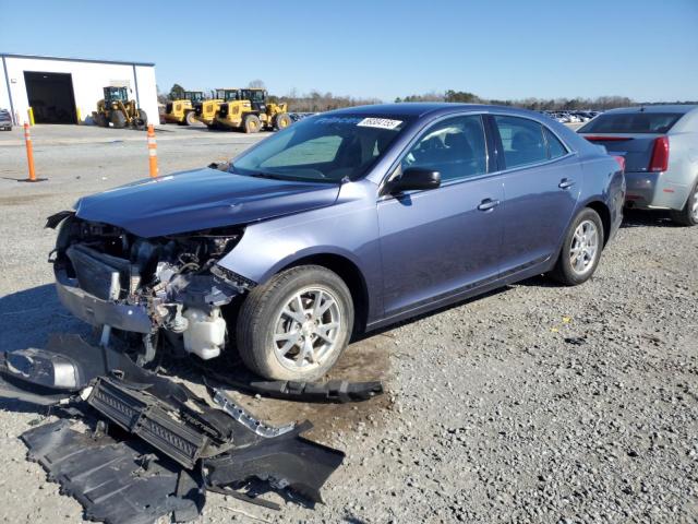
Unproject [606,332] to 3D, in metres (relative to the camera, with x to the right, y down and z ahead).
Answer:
(2.00, 0.54, 4.62)

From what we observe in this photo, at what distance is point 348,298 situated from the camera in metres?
3.76

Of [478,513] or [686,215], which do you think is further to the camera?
[686,215]

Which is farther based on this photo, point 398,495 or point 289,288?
point 289,288

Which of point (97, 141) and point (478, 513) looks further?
point (97, 141)

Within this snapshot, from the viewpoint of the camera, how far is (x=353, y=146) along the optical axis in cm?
430

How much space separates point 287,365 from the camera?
360 centimetres

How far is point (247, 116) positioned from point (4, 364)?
3446 cm

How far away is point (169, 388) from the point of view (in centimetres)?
323

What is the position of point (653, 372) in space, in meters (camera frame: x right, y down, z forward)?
(2.01, 0.73, 3.93)

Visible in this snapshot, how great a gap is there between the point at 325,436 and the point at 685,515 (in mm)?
1702

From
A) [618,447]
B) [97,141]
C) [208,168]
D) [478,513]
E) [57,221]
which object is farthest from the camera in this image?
[97,141]

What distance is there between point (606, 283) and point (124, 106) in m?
39.4

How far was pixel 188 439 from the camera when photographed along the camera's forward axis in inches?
110

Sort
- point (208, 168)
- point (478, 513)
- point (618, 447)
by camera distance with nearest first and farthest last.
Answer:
point (478, 513), point (618, 447), point (208, 168)

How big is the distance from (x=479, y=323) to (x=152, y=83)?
51102 mm

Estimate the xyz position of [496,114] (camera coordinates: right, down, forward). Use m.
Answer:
(1.19, -1.19, 4.79)

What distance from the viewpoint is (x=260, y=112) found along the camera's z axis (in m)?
38.1

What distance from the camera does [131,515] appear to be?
8.25 ft

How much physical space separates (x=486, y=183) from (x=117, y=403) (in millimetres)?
2942

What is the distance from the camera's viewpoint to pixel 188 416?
299 cm

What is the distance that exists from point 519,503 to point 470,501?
22cm

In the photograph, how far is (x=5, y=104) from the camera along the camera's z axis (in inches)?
1700
